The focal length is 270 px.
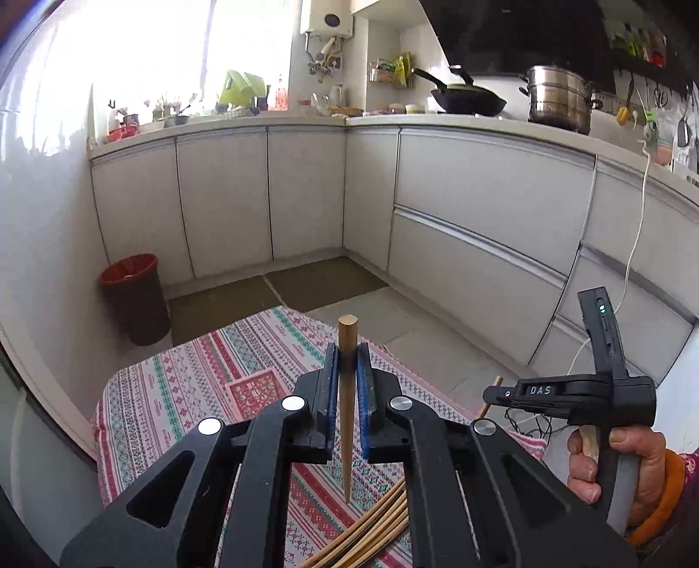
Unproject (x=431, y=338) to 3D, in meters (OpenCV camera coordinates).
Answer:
(0.307, 0.197, 0.961)

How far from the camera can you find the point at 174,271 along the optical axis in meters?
1.027

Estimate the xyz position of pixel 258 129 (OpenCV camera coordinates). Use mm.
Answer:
(-385, -663, 955)

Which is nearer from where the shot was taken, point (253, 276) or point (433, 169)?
point (433, 169)

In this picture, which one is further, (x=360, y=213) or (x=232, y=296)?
(x=360, y=213)

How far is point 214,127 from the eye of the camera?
2.766 ft

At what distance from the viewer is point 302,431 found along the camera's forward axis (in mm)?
71

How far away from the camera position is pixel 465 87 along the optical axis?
761 millimetres

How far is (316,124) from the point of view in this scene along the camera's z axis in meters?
1.083

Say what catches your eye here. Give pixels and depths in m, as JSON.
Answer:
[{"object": "red waste bin", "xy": [135, 297], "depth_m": 0.724}, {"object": "wooden chopstick", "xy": [347, 406], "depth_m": 0.128}, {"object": "pink perforated box", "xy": [255, 391], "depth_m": 0.339}, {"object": "patterned tablecloth", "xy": [183, 385], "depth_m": 0.409}]

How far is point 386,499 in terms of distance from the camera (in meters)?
0.272

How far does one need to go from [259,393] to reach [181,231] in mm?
941

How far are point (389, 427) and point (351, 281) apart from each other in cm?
124.4

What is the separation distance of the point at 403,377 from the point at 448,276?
548 mm

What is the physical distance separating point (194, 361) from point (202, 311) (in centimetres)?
65.2

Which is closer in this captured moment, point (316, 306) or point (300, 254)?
point (316, 306)

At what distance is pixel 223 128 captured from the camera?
87.4cm

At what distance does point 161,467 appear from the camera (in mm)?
45
